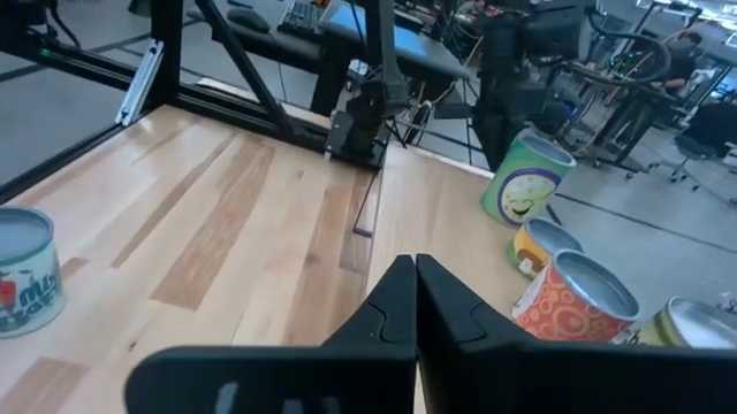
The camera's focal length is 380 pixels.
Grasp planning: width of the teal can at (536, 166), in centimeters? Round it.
6 centimeters
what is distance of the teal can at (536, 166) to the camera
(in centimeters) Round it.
37 centimeters
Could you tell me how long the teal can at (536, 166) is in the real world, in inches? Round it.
4 inches
